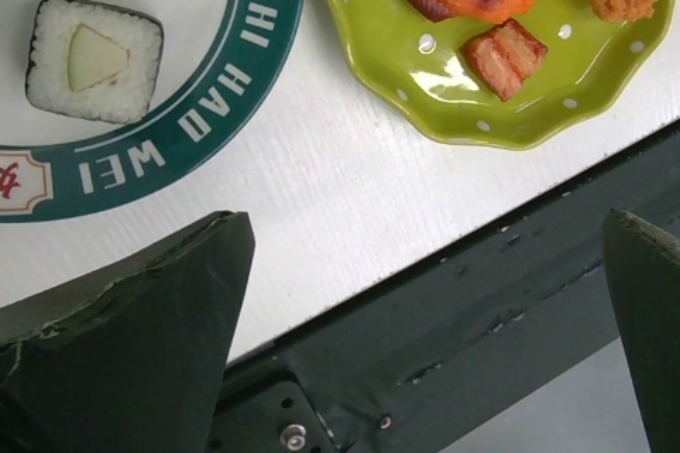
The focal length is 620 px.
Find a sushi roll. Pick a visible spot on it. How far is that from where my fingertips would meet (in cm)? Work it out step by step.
Where the fingertips would meet: pixel (423, 226), depth ~ 14.9 cm
Sushi roll: pixel (95, 41), depth ~ 21.4 cm
Ahead = object depth - fingertip depth = 21.4 - 14.9 = 6.5 cm
Right of the fingertips ~ -11.6 cm
Down from the fingertips ~ -5.6 cm
Total distance = sqrt(ahead**2 + right**2 + down**2) = sqrt(6.5**2 + (-11.6)**2 + (-5.6)**2) = 14.4 cm
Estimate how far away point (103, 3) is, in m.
0.231
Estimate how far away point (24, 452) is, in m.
0.068
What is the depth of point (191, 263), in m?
0.113
